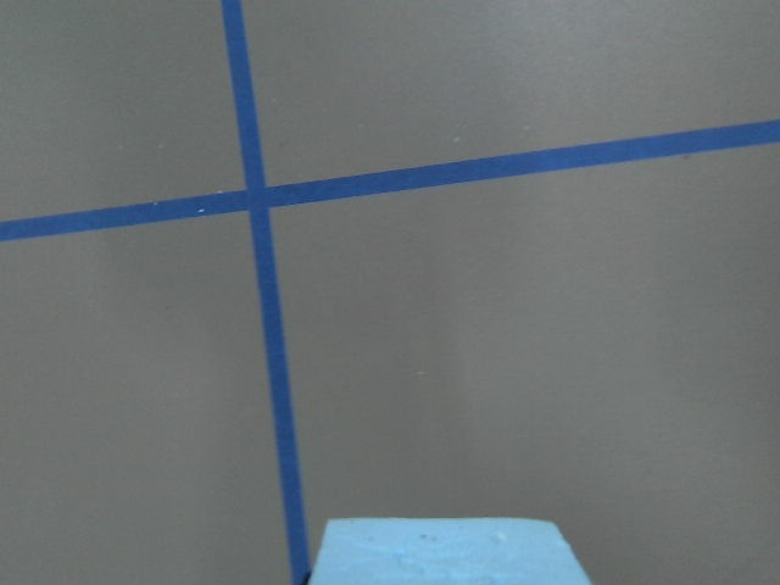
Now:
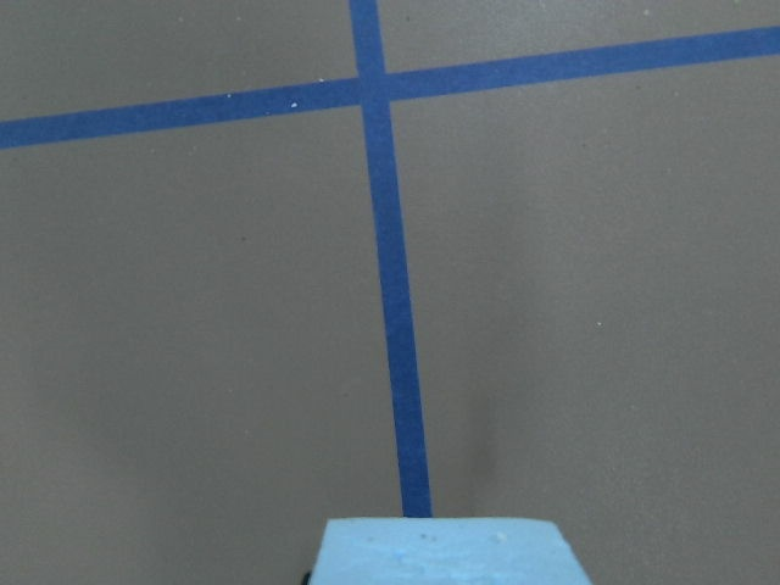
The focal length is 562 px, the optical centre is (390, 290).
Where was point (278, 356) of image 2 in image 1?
[192, 393]
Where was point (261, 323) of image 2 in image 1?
[180, 369]
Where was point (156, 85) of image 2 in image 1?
[104, 196]
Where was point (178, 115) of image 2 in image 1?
[120, 218]
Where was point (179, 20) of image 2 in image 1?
[119, 147]
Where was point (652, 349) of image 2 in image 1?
[459, 392]
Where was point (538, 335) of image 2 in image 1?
[376, 381]
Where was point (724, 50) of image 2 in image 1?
[517, 167]
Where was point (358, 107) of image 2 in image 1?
[247, 212]
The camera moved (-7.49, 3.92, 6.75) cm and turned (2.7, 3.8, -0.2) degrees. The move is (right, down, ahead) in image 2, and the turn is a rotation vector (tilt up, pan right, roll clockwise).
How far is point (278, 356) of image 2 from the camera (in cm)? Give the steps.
Match in image 1: (192, 393)
Lens distortion: small
Corrected for the turn = (192, 393) rotated by (-2.7, -3.8, 0.2) degrees = (146, 423)
Disparity in x = 146 - 278 = -132 px
Pixels from centre = 146 - 390 = -244 px
Depth = (focal length * move right - pixels from centre * move ahead) / disparity = (562 * (-7.49) - (-244) * 6.75) / (-132) = (-4209.38 - (-1647)) / (-132) = -2562.38 / (-132) = 19.4 cm
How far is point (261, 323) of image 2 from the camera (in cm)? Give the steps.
Match in image 1: (180, 369)
Lens distortion: small
Corrected for the turn = (180, 369) rotated by (-2.7, -3.8, 0.2) degrees = (134, 398)
Disparity in x = 134 - 261 = -127 px
Pixels from centre = 134 - 390 = -256 px
Depth = (focal length * move right - pixels from centre * move ahead) / disparity = (562 * (-7.49) - (-256) * 6.75) / (-127) = (-4209.38 - (-1728)) / (-127) = -2481.38 / (-127) = 19.5 cm
